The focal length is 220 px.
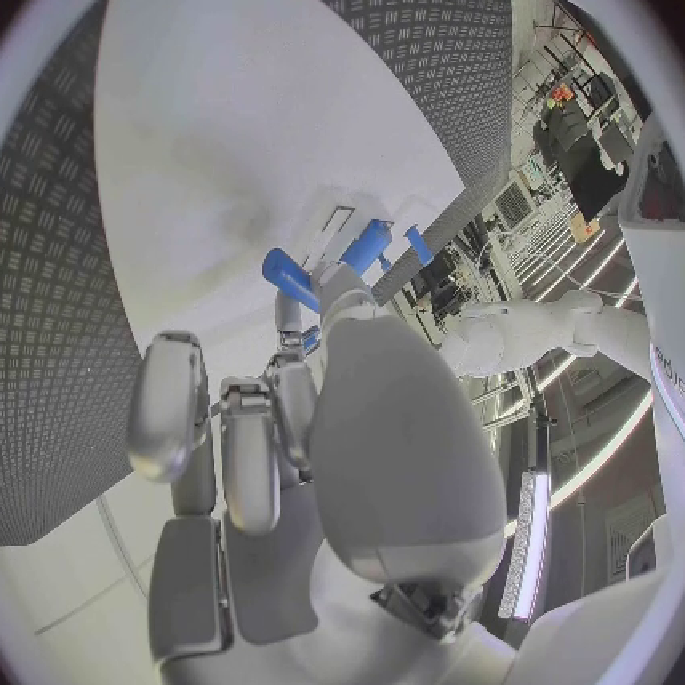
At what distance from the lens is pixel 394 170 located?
13.9 centimetres

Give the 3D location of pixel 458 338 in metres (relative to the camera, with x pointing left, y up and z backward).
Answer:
(-0.206, 0.007, -0.353)

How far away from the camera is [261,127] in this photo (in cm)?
6.3

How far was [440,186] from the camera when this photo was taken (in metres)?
0.212

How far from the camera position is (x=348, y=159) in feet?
0.345

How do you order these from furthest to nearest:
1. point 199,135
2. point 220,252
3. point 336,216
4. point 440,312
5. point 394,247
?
point 440,312 > point 394,247 > point 336,216 > point 220,252 > point 199,135

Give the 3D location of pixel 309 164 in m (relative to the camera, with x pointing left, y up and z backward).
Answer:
(0.016, 0.071, -0.093)

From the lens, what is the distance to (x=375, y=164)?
0.397ft

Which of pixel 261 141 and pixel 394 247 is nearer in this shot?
pixel 261 141

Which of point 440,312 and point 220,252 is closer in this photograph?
point 220,252

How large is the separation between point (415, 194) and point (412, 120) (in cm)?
9.1

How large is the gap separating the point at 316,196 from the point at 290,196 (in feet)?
0.060

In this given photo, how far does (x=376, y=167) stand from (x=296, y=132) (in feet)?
0.227

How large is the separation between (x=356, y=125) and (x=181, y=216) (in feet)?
0.291

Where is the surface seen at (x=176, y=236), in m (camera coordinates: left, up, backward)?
(0.071, 0.038, -0.073)

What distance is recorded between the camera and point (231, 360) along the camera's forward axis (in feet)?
0.743

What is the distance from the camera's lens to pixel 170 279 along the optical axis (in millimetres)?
86

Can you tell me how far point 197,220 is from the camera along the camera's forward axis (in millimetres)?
75

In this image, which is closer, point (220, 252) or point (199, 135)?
point (199, 135)

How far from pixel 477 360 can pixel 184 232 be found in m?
0.417

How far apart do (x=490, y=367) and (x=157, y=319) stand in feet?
1.481

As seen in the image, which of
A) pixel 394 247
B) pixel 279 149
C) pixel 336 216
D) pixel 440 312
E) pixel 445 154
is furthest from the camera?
pixel 440 312

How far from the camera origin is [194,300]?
11.2 centimetres
